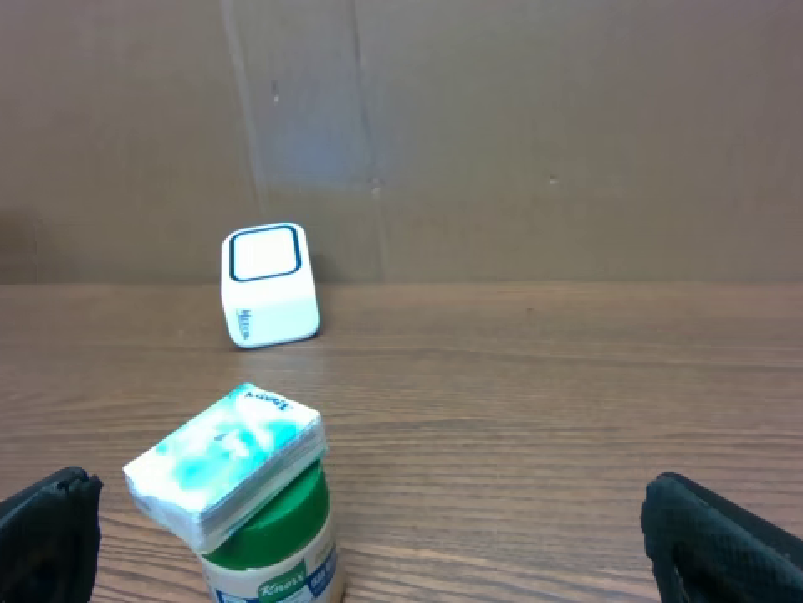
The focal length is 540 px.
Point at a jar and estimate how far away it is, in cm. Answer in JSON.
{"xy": [273, 566], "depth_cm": 23.4}
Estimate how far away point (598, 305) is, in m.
0.545
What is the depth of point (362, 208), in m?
0.629
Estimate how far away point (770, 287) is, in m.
0.543
